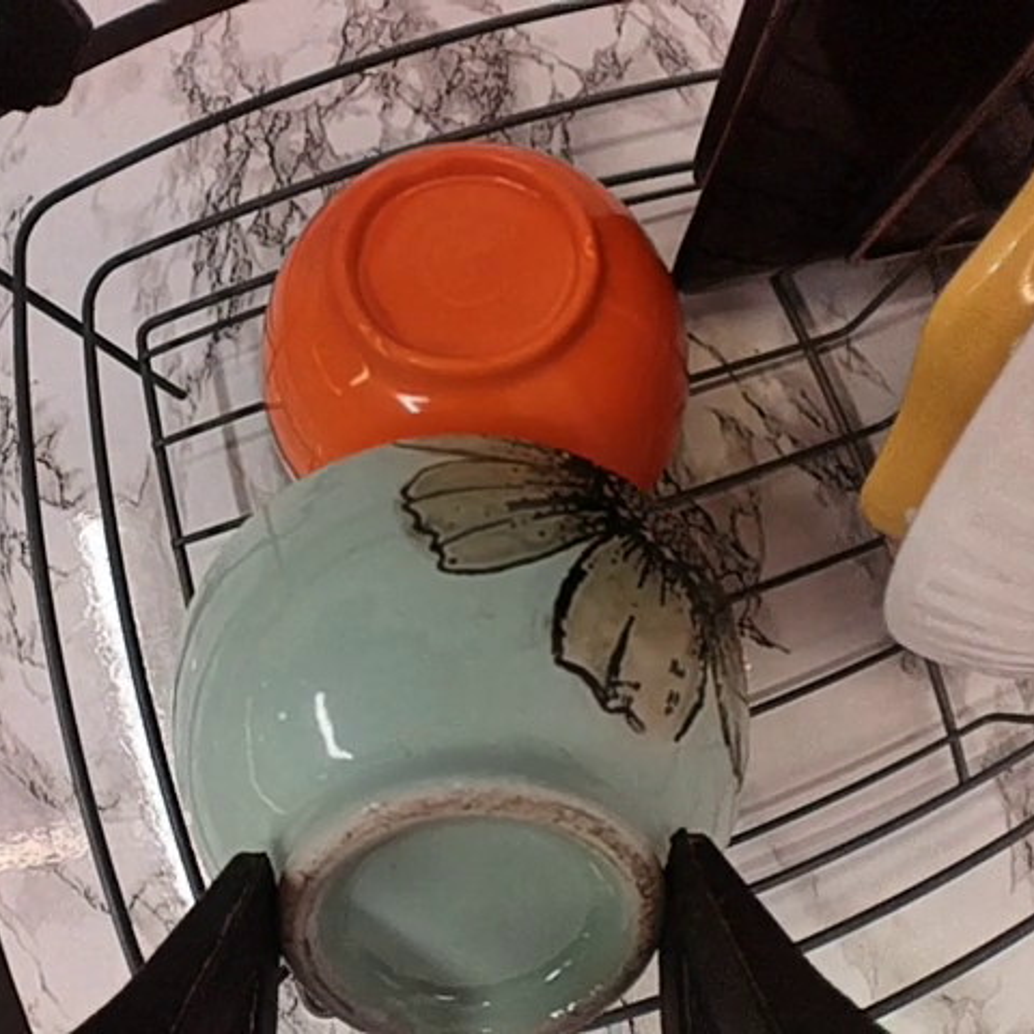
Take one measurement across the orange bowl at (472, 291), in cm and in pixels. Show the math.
Actual size ≈ 9.8 cm
Opposite edges: (271, 306), (682, 319)
Apparent size = √((682 − 271)² + (319 − 306)²) = 411 px
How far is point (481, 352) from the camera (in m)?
0.147
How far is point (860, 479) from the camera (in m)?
0.201
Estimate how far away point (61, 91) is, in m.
0.085
